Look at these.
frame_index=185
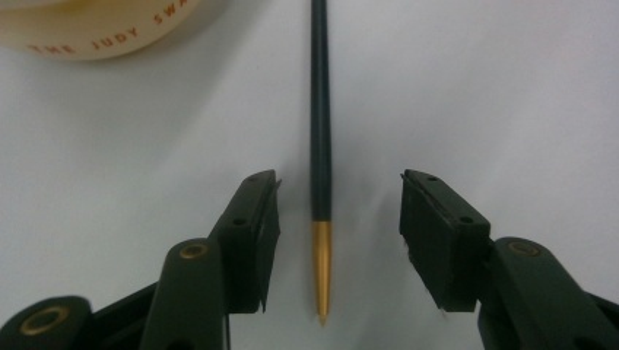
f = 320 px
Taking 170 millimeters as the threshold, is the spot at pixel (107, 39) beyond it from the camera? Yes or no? No.
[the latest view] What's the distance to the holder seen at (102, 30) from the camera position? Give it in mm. 92 millimeters.
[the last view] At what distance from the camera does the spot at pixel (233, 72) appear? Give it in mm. 119 millimeters.
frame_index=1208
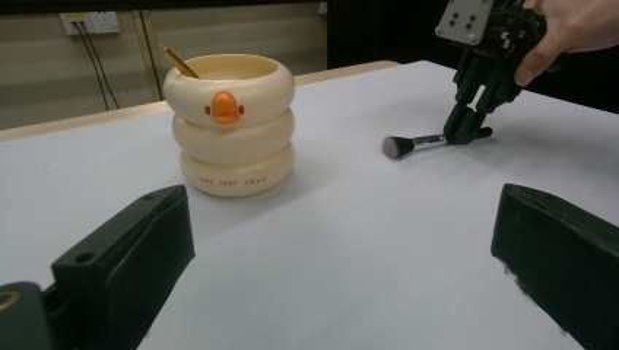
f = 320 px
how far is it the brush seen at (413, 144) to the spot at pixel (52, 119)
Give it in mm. 1402 millimeters.
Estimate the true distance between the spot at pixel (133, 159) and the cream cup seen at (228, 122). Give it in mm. 153 millimeters.
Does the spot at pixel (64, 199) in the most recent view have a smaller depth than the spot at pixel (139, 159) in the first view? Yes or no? No.
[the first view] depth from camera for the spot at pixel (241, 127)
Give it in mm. 120 millimeters.
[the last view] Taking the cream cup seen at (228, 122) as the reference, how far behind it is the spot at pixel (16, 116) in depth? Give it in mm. 908 millimeters.
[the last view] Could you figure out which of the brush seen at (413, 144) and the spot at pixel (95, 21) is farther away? The spot at pixel (95, 21).
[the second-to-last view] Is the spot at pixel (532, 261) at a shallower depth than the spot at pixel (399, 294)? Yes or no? Yes.
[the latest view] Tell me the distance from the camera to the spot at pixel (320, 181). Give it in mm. 293 millimeters.
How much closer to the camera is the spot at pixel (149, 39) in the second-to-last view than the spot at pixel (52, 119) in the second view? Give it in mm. 1090 millimeters.
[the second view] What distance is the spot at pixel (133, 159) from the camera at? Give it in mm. 314 millimeters.
